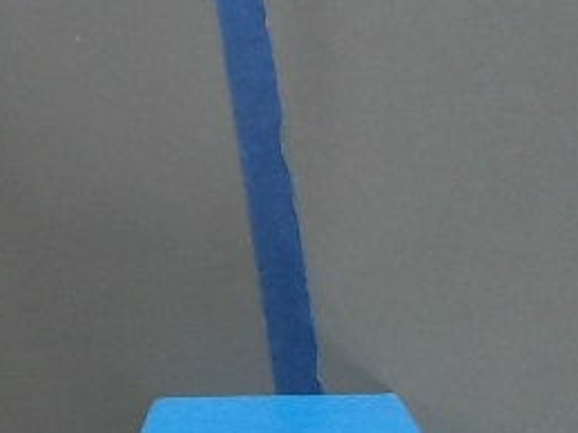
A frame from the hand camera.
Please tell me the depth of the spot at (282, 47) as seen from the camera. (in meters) Approximately 0.213 meters.
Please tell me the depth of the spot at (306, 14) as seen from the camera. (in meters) Approximately 0.213 meters.
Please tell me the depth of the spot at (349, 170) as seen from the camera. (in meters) Approximately 0.215 meters.
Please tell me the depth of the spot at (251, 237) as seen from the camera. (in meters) Approximately 0.215 meters.
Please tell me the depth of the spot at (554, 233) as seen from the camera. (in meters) Approximately 0.217 meters.
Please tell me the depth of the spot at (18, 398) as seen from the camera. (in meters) Approximately 0.214 meters.
